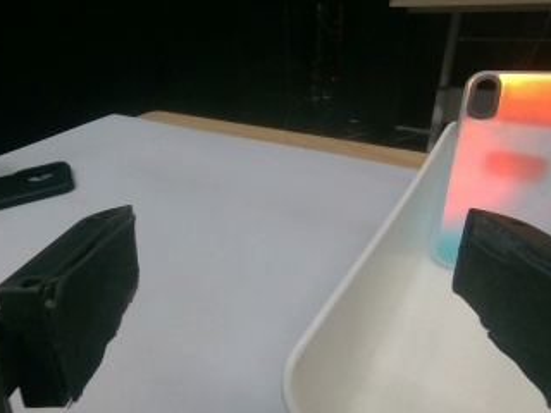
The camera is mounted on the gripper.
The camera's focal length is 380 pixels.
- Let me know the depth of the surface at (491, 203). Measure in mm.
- 295 millimetres
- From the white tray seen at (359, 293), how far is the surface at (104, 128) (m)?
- 0.581 metres
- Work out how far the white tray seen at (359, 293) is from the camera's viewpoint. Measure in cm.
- 15.7 centimetres
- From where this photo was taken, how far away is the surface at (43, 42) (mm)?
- 1084 millimetres
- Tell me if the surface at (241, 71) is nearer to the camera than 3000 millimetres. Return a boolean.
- True
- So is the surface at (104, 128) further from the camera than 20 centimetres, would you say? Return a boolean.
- True
